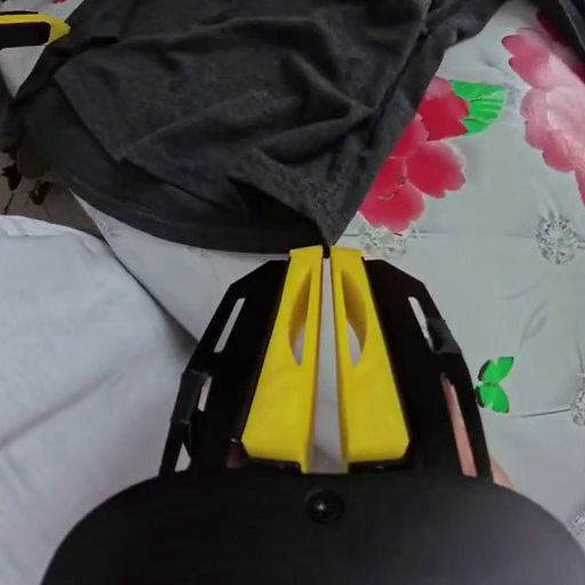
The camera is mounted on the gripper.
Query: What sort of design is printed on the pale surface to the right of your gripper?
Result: It has large red and pink flowers with some green shapes.
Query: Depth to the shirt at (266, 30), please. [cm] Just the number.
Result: 18.8
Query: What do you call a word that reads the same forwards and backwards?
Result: A palindrome
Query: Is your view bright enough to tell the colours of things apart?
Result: Yes, the light is a bit muted but the colours are easy to tell apart.
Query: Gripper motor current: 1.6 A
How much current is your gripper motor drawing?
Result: 1.6 A
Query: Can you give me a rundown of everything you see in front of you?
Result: My black gripper with two yellow fingers points at a dark grey piece of clothing, and the fingertips are right by its edge. The garment lies on a pale surface printed with flowers, with a plain light-coloured cloth at the lower left. Part of another black and yellow tool, much like my gripper, shows at the upper left.
